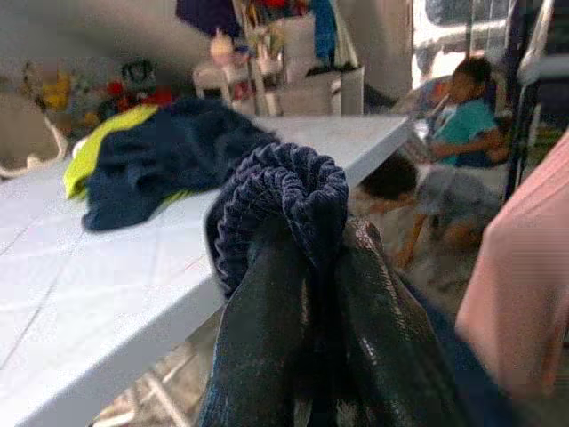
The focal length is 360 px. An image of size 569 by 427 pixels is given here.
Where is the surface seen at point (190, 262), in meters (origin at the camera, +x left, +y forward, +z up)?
(0.103, 0.384, -0.052)

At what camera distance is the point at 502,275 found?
48.2 cm

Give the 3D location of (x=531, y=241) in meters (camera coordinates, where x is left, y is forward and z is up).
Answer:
(-0.333, 0.491, -0.037)

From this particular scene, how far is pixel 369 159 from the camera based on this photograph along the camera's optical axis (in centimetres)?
63.2

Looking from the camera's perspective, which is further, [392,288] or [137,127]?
[137,127]

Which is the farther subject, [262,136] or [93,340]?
[262,136]

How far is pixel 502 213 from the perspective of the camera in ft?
1.524

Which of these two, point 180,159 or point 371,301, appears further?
point 180,159

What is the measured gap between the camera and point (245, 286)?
0.065 meters

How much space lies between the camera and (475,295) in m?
0.495

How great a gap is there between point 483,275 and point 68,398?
0.475m

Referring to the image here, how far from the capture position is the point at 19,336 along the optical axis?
0.337 meters

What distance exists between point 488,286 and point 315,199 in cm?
50.1

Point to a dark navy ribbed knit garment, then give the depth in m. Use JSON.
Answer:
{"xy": [285, 200], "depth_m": 0.071}

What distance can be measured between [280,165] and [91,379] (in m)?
0.267

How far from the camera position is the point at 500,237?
466 millimetres

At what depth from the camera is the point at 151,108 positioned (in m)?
0.686

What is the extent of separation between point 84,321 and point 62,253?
0.179m
